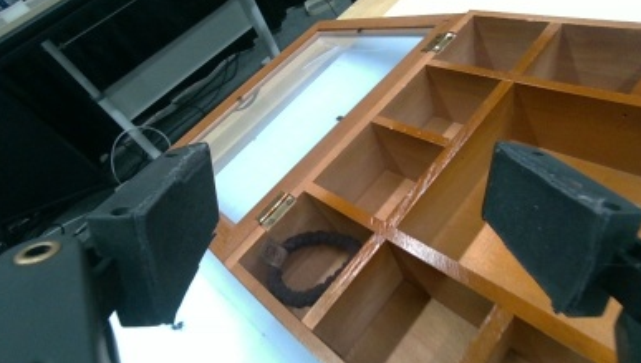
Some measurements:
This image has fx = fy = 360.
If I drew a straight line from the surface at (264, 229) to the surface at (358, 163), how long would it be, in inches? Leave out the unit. 3.1
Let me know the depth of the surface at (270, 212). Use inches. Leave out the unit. 8.9
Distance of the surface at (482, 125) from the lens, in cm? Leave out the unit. 20.8
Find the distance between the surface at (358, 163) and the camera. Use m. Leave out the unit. 0.248
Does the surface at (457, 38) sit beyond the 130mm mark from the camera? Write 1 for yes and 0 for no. 1
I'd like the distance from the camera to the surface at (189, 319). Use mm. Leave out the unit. 257
